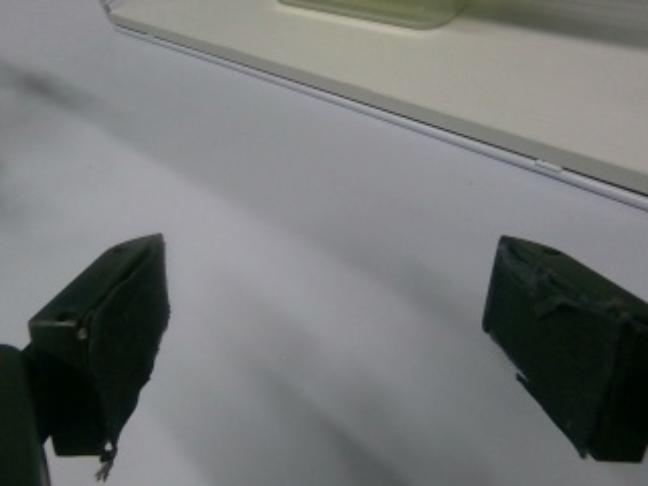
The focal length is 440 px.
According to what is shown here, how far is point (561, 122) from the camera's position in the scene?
193mm

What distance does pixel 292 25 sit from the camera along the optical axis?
0.274 m

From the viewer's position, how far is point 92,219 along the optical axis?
21.4cm

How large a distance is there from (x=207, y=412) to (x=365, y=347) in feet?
0.196

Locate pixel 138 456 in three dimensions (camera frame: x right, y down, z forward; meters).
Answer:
(-0.063, 0.072, 0.143)

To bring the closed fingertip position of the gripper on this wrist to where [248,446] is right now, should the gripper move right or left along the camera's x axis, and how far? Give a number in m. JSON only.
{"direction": "left", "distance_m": 0.023}

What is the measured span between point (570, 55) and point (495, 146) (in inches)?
2.46

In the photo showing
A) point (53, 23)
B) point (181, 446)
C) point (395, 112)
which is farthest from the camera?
point (53, 23)

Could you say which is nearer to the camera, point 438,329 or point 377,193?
point 438,329

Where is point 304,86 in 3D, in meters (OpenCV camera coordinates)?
(-0.012, -0.090, 0.251)

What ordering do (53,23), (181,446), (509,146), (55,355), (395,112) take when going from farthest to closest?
(53,23) > (395,112) > (509,146) > (181,446) > (55,355)

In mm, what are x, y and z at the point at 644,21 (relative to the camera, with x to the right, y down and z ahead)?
(153, -106, 225)

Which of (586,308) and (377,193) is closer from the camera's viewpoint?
(586,308)

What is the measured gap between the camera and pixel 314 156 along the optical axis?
221 mm

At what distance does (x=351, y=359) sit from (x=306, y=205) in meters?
0.076

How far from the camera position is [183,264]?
190mm

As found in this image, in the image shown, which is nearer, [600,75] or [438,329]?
[438,329]

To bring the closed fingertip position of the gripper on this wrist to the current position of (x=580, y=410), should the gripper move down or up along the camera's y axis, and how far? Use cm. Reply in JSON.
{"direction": "down", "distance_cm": 2.1}

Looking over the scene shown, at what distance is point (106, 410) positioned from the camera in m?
0.066

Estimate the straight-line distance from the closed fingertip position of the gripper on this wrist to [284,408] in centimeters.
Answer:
6.2

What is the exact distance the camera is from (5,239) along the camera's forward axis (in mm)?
214

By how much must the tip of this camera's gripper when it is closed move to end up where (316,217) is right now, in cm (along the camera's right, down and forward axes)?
(-0.2, -1.8, 8.4)

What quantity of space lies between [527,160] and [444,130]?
0.128 ft

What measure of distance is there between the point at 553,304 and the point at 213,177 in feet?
0.582

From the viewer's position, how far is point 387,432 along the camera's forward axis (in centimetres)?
14.0

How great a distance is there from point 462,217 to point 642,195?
0.213ft

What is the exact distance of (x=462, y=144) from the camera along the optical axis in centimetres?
21.0
